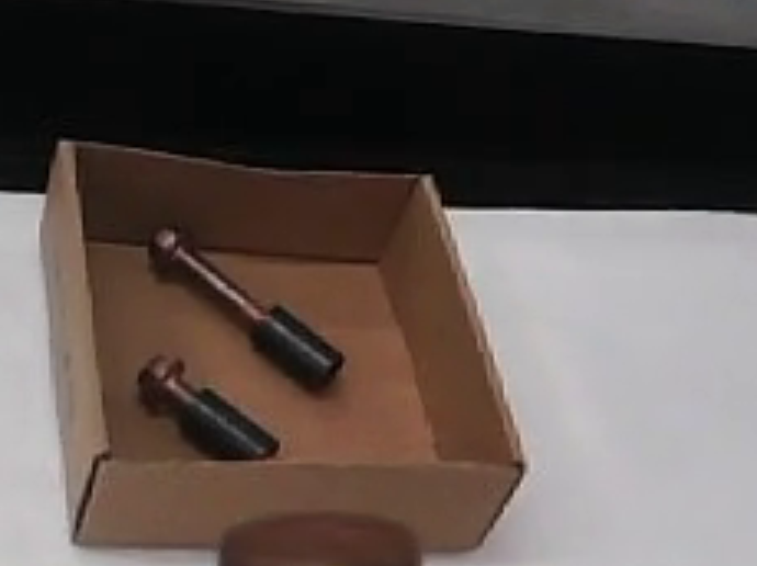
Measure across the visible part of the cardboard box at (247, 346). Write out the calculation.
Actual size: about 15.7 cm
Endpoints: (55, 343), (486, 351)
Apparent size = sqrt((486 - 55)^2 + (351 - 343)^2) = 431 px
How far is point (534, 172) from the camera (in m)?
0.769
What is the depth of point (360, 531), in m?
0.108
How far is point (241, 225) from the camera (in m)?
0.648
